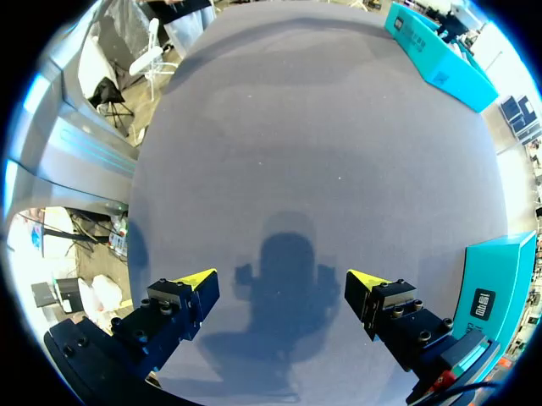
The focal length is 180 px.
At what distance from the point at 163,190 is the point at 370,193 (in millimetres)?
315

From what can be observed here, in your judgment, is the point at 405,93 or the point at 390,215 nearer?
the point at 390,215

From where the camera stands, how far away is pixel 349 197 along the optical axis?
0.225 metres

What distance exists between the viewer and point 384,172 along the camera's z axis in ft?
0.747

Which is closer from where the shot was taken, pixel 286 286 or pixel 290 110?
pixel 286 286

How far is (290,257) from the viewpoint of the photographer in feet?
0.716

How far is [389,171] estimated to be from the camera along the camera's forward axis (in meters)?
0.228

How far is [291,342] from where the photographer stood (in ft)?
0.656

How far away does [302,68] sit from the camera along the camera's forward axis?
0.264 meters

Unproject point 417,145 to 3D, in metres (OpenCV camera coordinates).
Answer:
(0.234, -0.110, 0.232)

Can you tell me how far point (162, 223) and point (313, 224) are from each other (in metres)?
0.228

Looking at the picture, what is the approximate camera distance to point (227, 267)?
0.219 m

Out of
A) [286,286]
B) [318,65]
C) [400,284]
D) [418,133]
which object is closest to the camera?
[400,284]

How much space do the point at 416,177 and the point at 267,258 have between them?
0.852 ft

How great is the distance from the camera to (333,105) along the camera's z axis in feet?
0.812

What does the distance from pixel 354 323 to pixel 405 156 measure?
26.8 centimetres

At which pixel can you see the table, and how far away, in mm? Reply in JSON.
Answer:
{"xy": [295, 127], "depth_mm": 244}

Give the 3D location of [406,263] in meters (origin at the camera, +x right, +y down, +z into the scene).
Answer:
(0.183, 0.082, 0.207)
